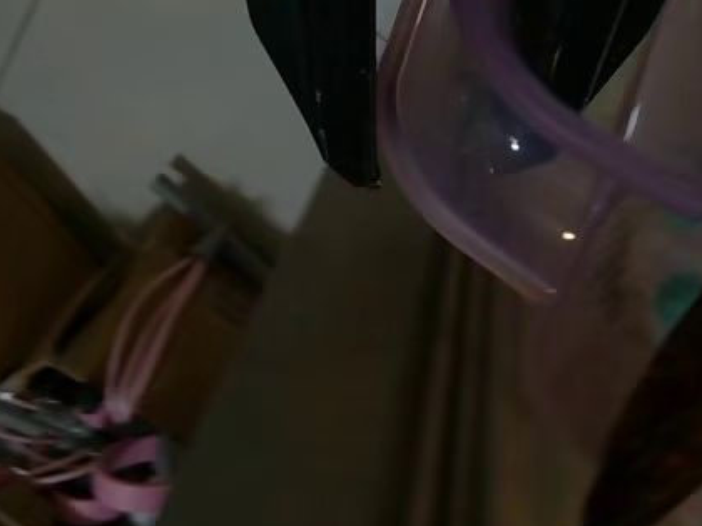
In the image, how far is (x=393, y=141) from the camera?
9.4 cm

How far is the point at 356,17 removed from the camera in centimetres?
7.5

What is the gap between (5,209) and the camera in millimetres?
828

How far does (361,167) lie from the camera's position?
0.091 meters

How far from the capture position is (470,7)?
0.273 feet

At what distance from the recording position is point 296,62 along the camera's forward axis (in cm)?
7.8

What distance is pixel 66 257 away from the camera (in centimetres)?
84.8

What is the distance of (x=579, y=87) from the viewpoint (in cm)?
7.9
